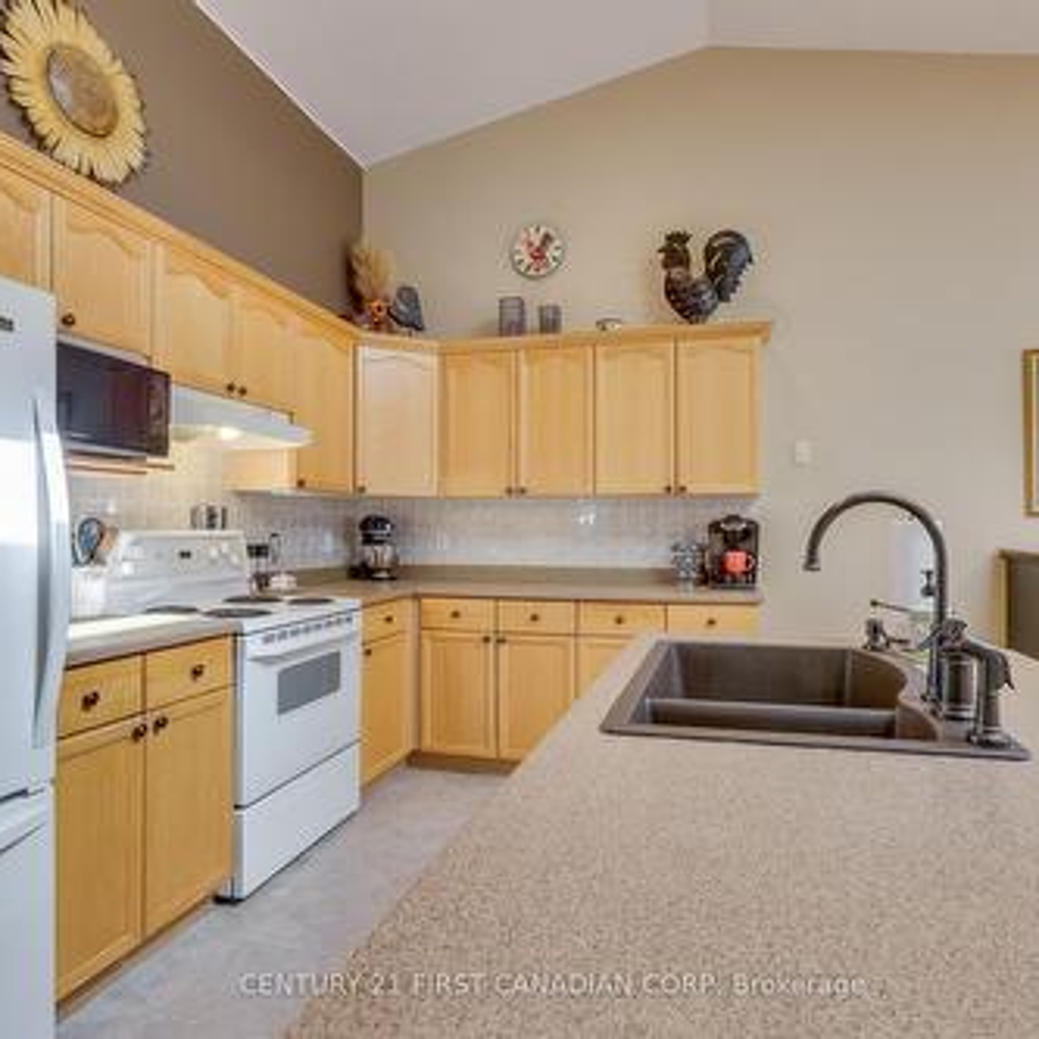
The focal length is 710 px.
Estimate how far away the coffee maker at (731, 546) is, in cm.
344.1
